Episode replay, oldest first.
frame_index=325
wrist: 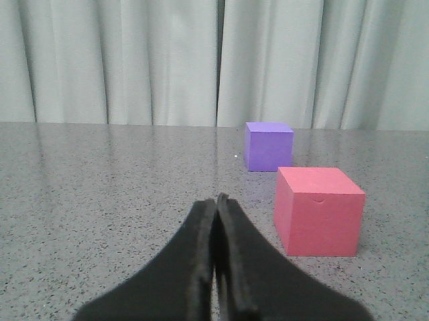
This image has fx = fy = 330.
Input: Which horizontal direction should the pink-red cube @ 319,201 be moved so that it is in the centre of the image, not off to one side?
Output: Left
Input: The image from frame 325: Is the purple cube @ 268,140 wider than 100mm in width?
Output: No
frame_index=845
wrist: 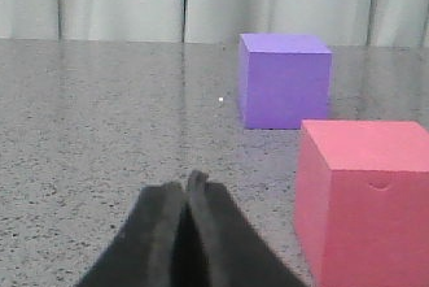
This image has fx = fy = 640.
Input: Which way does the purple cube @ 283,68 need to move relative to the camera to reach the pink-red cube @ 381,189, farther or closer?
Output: Closer
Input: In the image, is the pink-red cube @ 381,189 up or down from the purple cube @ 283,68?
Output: Down
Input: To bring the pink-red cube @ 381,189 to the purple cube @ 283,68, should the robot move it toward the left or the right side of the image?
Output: Left
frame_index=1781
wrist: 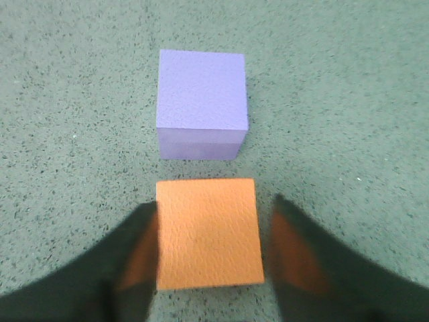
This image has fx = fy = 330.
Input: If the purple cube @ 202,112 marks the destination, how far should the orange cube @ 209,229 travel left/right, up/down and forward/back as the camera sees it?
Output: Left by 5mm, up by 67mm and forward by 26mm
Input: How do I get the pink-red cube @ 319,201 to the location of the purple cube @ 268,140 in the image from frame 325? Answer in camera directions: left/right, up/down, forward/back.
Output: Left by 10mm, up by 54mm and forward by 190mm
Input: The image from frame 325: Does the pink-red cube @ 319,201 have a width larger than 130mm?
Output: No
